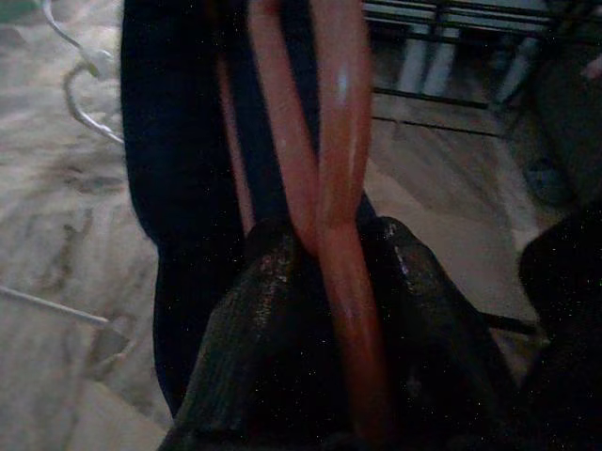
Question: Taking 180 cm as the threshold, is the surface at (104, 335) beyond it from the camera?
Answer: No

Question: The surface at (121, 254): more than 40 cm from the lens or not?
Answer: Yes

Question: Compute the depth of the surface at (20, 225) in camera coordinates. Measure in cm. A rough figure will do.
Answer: 95

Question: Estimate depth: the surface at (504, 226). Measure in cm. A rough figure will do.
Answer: 98

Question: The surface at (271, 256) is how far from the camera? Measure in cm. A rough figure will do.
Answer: 7

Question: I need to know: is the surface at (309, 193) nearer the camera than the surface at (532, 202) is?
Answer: Yes

